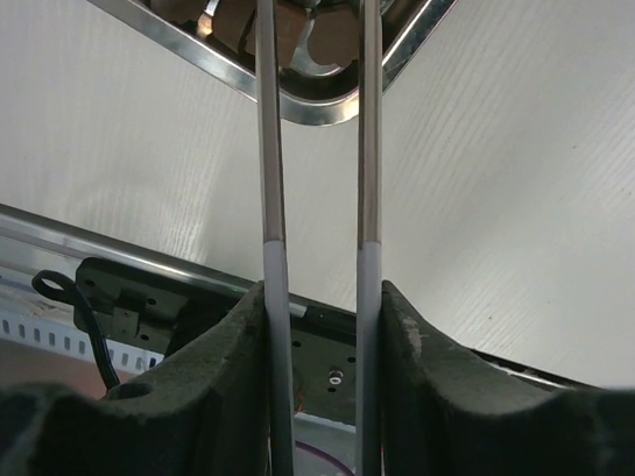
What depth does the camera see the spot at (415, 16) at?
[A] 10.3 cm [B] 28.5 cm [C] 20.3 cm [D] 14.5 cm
C
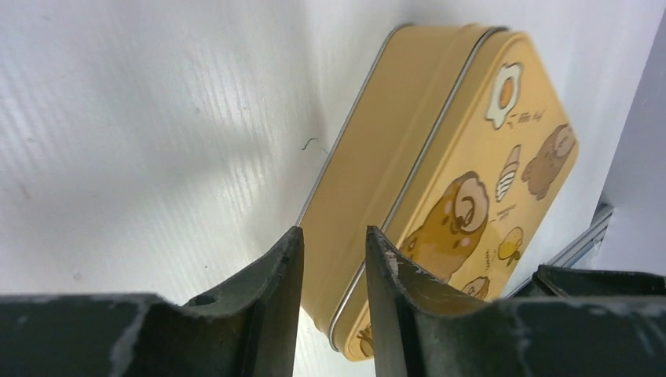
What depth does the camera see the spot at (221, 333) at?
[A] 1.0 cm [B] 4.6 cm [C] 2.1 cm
B
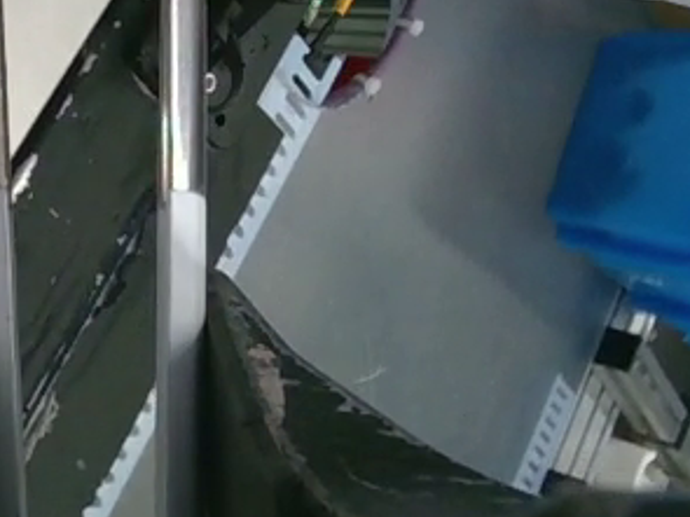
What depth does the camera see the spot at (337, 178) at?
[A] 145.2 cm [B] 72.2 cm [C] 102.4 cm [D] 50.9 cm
D
